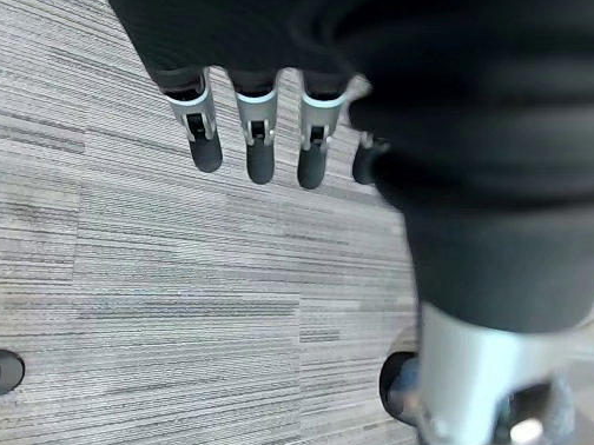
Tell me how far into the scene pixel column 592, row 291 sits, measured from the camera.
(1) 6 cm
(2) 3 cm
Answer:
(1) 6 cm
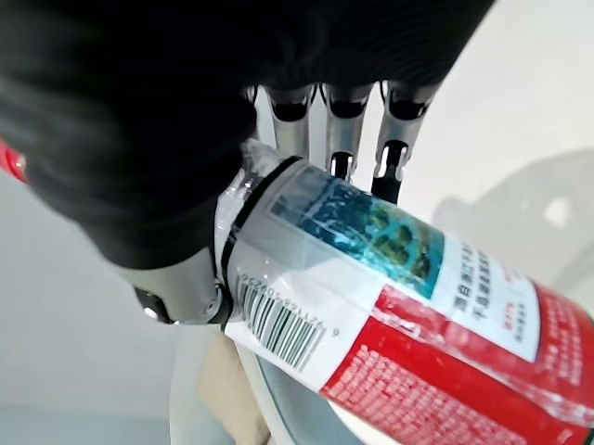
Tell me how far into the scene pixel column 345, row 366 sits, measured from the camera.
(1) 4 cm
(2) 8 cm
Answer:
(2) 8 cm
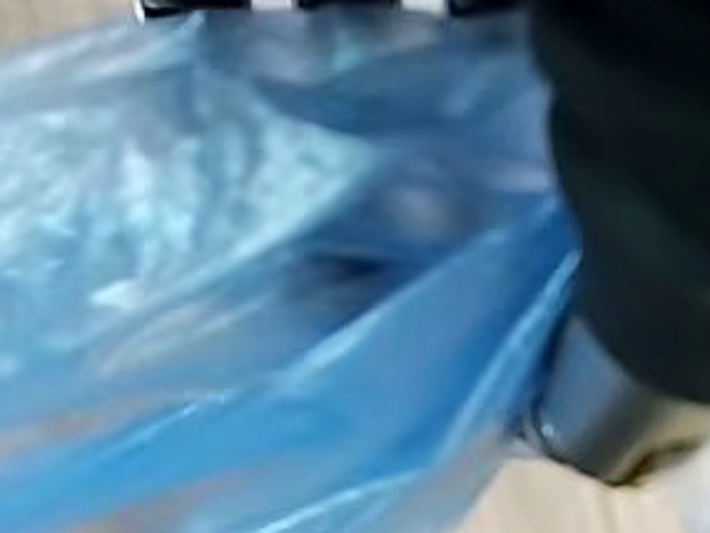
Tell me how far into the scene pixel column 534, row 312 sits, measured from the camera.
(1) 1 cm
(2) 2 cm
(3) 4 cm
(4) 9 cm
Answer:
(4) 9 cm
